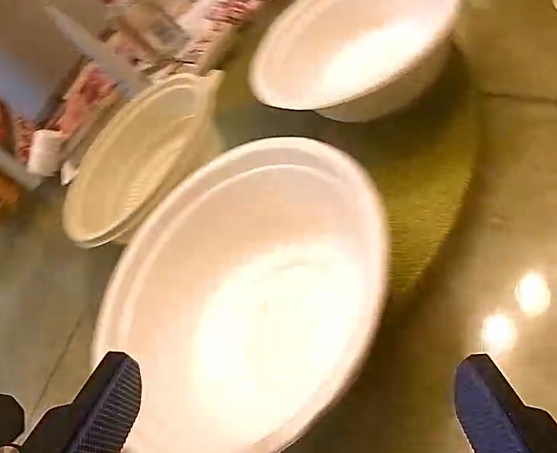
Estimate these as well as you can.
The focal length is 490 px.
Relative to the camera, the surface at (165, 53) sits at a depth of 19.8 inches.
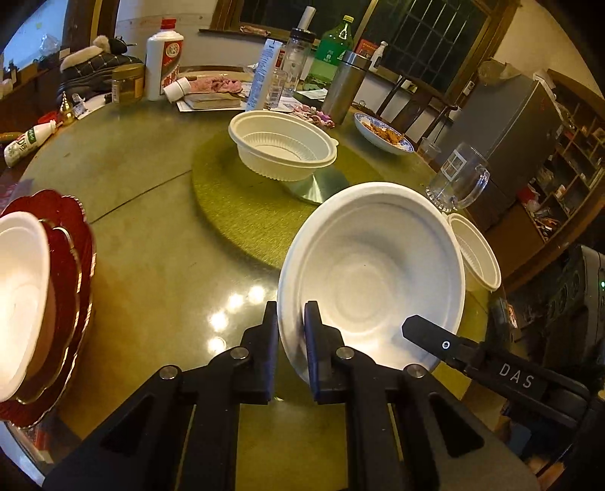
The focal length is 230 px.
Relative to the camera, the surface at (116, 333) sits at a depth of 6.2 inches.
